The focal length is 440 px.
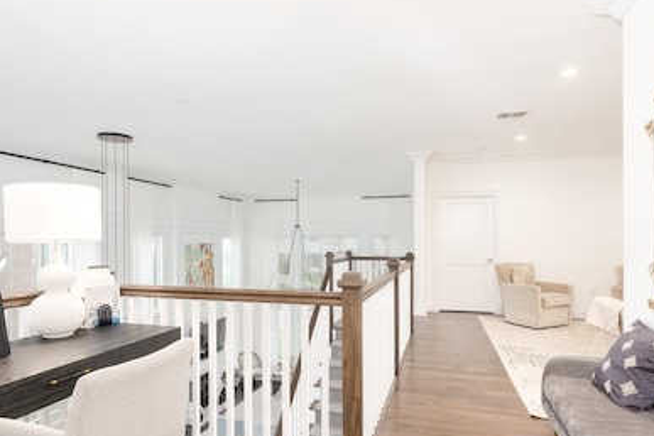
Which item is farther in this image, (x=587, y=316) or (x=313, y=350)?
(x=587, y=316)

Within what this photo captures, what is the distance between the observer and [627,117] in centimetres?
269

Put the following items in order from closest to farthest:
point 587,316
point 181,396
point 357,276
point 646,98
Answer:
point 181,396
point 357,276
point 646,98
point 587,316

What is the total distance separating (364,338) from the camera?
7.31 feet

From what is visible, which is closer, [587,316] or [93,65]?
[93,65]

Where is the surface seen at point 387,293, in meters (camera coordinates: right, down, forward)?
(0.44, 0.57, 3.23)

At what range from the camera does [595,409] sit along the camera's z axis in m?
1.94

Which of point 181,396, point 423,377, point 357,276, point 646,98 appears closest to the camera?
point 181,396

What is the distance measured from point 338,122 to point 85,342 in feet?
11.4

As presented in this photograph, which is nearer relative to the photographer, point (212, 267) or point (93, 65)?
point (93, 65)

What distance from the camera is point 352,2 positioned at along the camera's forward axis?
2.49 meters

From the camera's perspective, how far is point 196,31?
8.88 ft

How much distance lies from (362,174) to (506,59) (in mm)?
4694

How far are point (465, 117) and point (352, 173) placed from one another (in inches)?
127

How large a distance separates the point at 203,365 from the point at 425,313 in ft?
16.1

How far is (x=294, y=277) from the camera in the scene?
34.6 ft

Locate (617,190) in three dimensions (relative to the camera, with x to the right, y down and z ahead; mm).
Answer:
(4093, -348, 6591)

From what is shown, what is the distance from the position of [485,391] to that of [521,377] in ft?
1.77

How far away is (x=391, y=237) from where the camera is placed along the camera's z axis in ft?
32.9

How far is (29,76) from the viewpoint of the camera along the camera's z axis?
127 inches

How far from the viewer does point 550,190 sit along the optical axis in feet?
22.4

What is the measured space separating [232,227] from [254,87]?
713cm

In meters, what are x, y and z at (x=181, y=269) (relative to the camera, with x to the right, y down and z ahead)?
(-2.83, 1.03, 8.23)
